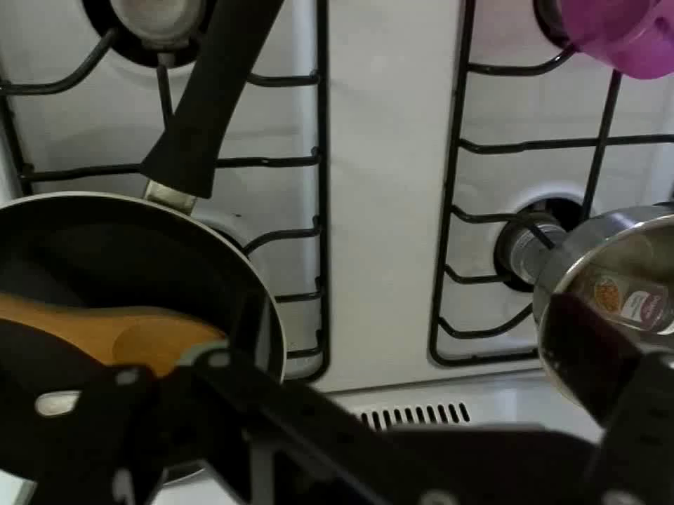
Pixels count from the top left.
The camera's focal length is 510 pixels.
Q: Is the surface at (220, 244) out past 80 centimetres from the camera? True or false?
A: false
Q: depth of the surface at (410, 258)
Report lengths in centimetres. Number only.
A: 46.2
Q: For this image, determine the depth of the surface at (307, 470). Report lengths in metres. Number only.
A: 0.083
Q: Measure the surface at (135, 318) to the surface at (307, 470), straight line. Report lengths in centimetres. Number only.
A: 32.8
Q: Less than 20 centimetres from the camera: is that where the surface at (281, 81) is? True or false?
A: false
